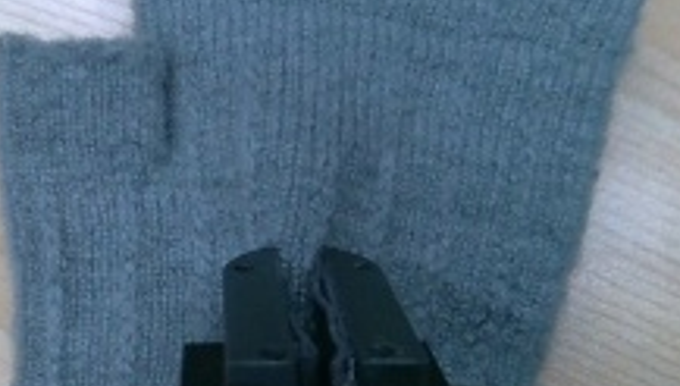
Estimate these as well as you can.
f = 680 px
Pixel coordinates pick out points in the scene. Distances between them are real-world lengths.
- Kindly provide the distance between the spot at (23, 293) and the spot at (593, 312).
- 4.3 in.
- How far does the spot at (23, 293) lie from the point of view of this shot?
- 4.5 in.
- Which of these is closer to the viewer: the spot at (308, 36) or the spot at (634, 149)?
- The spot at (308, 36).
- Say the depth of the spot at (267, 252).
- 4.3 in.
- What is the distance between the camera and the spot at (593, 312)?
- 5.5 in.
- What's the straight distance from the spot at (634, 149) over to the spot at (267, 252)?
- 3.3 in.
